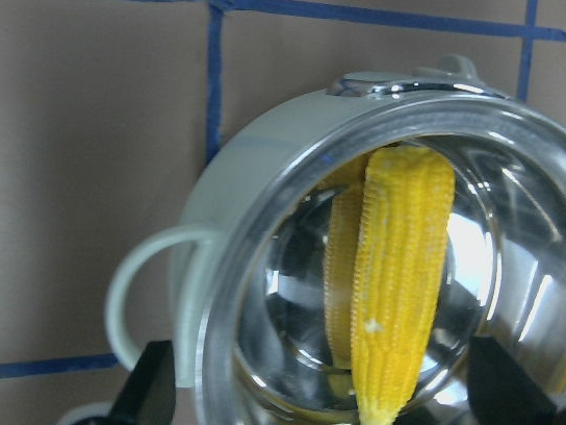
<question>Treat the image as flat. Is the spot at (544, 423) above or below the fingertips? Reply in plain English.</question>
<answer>In the image, the spot at (544, 423) is below the fingertips.</answer>
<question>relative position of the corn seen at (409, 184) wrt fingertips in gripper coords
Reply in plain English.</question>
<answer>To touch the corn seen at (409, 184), the robot must shift its gripper 6.0 cm to the right, 4.1 cm up and 11.1 cm forward.</answer>
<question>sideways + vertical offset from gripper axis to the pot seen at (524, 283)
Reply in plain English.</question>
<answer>Aligning the claw with the pot seen at (524, 283) in gripper coordinates takes 15.8 cm to the right and 3.5 cm down.</answer>
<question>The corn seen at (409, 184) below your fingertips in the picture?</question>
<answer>No.</answer>
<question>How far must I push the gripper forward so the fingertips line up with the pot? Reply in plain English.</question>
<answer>The approach-axis offset between the TCP and the pot is 17.1 cm.</answer>
